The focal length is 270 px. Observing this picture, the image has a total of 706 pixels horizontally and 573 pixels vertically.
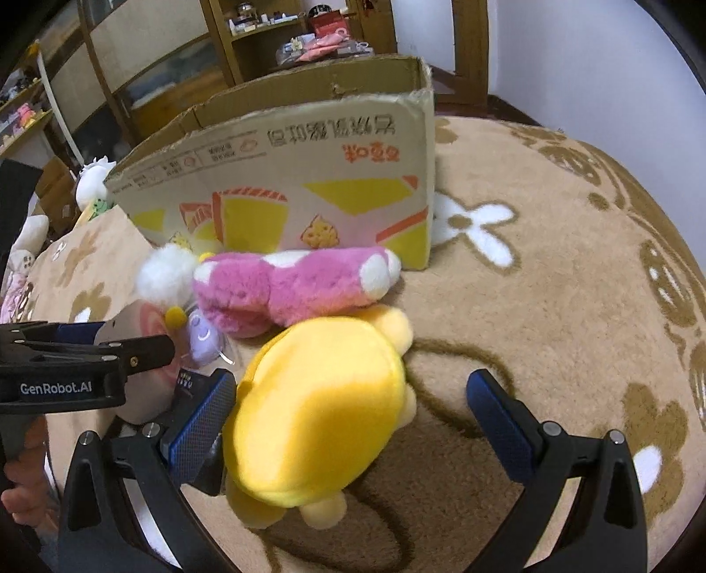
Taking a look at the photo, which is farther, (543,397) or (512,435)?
(543,397)

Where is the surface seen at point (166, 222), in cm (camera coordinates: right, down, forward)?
(-14.2, -5.4, 16.9)

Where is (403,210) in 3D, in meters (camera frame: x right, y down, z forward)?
(0.026, -0.041, 0.132)

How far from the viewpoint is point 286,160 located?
0.379ft

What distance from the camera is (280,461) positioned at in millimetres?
74

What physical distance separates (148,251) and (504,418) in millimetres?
345

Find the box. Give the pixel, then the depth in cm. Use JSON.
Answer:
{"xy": [309, 185], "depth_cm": 12.7}

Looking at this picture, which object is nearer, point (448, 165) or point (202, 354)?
point (202, 354)

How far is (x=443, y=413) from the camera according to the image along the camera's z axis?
0.380 feet

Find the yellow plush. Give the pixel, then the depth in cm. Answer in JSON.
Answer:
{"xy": [318, 406], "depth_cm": 8.6}

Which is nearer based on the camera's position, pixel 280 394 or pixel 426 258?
pixel 280 394

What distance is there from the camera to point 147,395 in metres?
0.118

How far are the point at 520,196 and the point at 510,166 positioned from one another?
5.4 cm

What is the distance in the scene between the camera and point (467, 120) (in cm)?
29.1

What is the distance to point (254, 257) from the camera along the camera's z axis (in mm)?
134

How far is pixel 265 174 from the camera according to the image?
0.409 feet

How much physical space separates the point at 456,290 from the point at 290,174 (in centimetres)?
11.3

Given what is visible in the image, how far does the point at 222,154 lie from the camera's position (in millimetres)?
114

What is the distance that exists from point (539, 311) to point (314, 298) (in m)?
0.129
